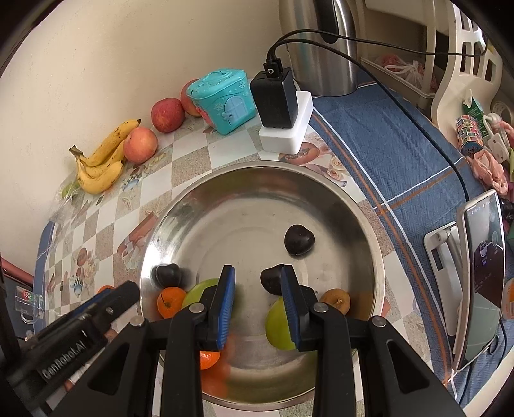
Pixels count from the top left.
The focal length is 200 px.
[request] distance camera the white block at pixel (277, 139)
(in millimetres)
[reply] 221 millimetres from the camera.
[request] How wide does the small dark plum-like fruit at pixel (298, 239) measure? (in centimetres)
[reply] Around 2.6 centimetres across.
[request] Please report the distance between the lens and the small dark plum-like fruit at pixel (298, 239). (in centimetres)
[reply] Estimated at 16.8 centimetres.
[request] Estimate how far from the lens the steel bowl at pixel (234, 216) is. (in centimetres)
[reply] The camera is 21.6 centimetres from the steel bowl at pixel (234, 216).
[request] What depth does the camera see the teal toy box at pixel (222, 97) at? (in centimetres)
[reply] Maybe 22.9 centimetres.
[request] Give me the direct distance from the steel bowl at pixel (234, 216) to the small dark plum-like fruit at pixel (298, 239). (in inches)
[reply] approx 3.2 inches
